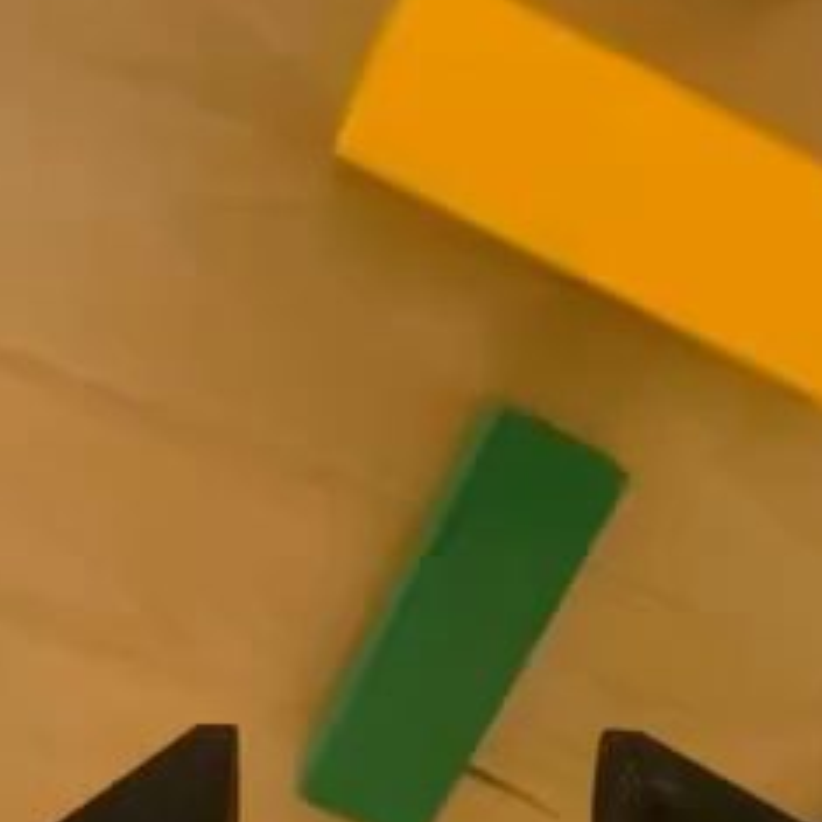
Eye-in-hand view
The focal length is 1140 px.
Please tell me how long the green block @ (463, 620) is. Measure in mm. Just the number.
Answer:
81
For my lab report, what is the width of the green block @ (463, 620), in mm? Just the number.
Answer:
27
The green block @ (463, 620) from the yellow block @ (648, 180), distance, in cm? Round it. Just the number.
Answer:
8
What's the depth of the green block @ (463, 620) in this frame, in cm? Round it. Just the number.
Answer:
20
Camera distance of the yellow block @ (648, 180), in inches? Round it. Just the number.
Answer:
7
